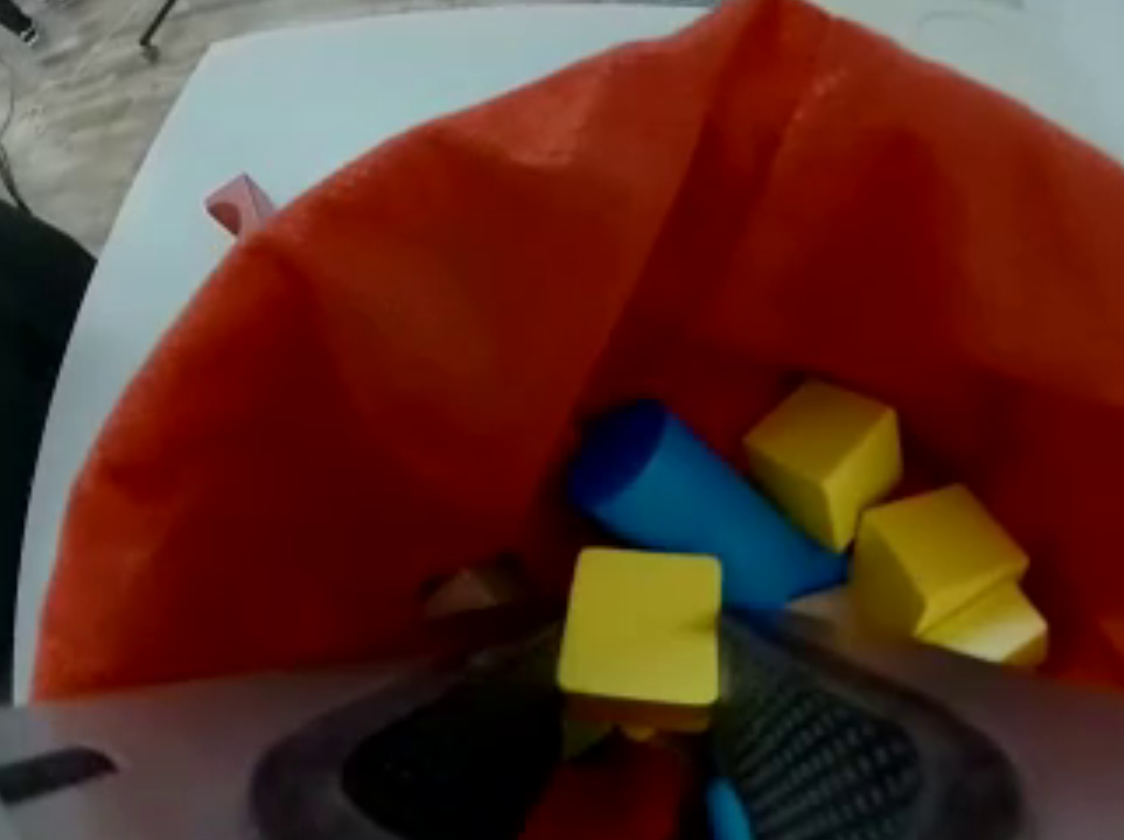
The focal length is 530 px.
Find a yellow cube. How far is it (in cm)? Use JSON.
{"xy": [828, 453], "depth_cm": 12.4}
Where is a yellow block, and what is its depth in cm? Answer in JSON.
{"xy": [929, 554], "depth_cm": 10.9}
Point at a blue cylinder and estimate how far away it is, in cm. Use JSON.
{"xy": [642, 477], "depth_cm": 10.6}
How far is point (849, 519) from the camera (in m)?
0.128
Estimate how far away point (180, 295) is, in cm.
25.5
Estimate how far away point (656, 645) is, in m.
0.098
